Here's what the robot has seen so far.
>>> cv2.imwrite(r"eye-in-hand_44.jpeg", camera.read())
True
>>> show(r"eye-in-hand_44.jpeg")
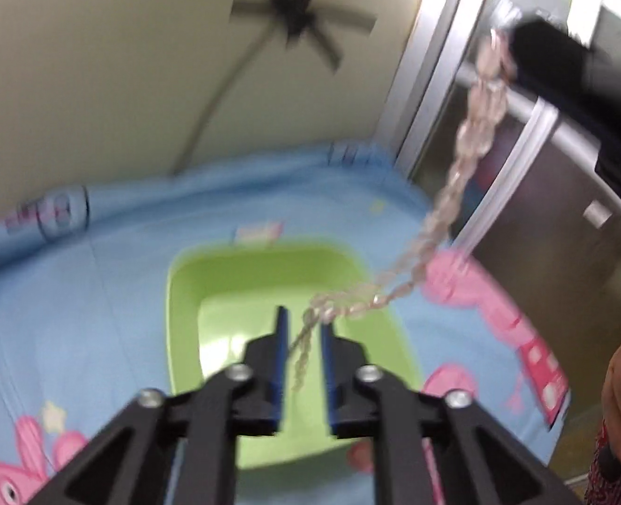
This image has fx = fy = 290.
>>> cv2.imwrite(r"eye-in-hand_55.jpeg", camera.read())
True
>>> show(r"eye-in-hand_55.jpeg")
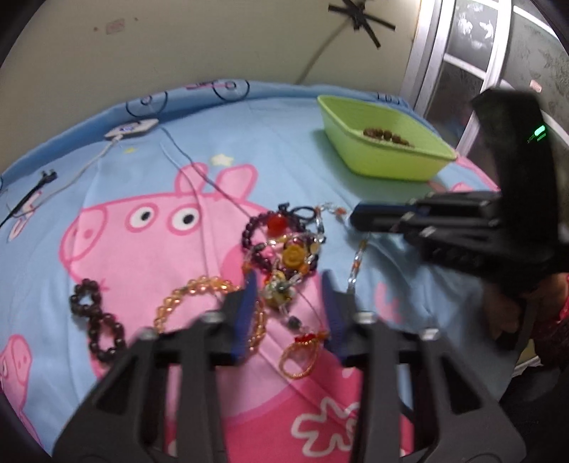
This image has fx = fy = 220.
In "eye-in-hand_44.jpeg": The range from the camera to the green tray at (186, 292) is 22 centimeters.
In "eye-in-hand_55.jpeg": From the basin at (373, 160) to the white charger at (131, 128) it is 36 centimeters.
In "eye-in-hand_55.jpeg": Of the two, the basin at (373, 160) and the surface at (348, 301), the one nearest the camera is the surface at (348, 301).
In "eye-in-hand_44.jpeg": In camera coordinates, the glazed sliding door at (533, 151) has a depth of 32 centimeters.
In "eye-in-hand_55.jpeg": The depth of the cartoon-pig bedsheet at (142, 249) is 14 centimeters.
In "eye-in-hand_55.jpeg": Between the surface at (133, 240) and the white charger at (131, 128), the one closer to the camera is the surface at (133, 240).
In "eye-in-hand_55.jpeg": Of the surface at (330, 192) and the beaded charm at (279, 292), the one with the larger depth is the surface at (330, 192).
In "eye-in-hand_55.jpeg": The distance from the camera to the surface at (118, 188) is 18 centimeters.
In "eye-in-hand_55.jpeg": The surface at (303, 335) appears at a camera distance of 11 centimeters.
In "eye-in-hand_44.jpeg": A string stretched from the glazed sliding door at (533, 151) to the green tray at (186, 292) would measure 49 centimeters.
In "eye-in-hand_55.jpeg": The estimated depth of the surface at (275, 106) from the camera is 36 centimeters.
